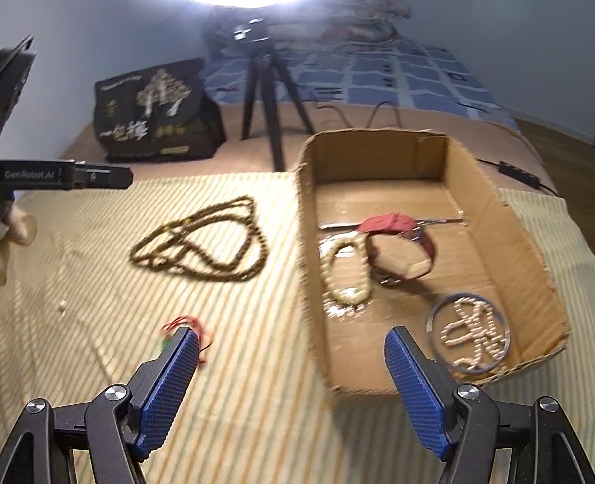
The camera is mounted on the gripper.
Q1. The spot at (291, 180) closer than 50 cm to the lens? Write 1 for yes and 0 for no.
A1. 1

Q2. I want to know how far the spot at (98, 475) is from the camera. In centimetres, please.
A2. The depth of the spot at (98, 475) is 3.8 cm.

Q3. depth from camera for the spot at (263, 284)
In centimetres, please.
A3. In camera coordinates, the spot at (263, 284) has a depth of 25.5 cm.

